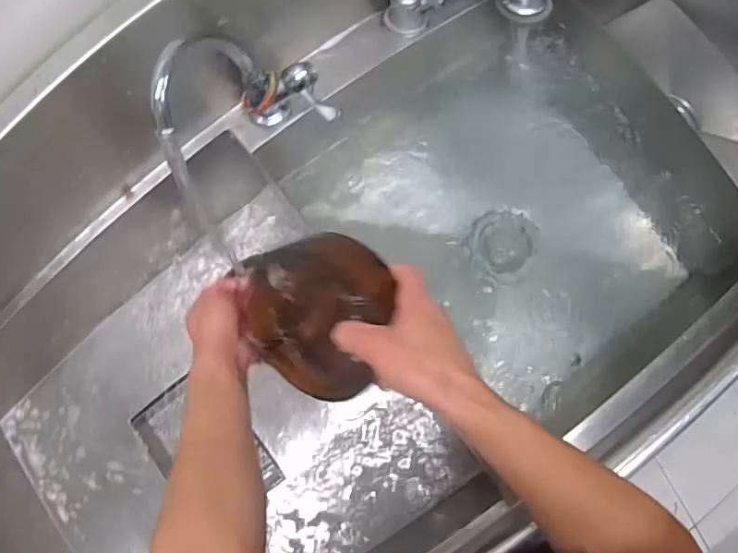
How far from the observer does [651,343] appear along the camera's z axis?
0.671 m

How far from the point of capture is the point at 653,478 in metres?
1.269

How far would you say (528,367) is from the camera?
66.4 cm

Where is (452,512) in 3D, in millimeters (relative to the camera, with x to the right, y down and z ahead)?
(113, 307, 702)

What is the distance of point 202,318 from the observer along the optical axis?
55.3 cm

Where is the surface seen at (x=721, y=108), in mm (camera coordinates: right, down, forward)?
(701, -366, 959)

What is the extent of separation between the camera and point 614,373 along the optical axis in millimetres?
654

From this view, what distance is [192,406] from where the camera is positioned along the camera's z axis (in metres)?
0.461

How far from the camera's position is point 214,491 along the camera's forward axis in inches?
15.27

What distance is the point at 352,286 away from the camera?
18.27 inches

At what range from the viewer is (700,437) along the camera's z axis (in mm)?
1259

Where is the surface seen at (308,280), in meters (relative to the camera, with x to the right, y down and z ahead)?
(-0.051, 0.003, 0.490)

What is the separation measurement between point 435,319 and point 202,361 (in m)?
0.215
